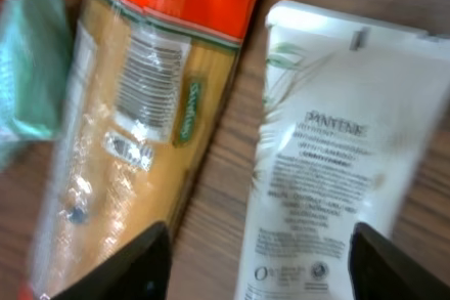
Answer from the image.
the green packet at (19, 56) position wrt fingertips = Left: 10.4 cm, up: 3.6 cm, forward: 6.9 cm.
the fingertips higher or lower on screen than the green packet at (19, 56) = Lower.
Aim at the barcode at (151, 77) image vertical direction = Up.
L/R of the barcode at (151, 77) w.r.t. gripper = Left.
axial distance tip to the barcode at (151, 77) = 5.4 cm.
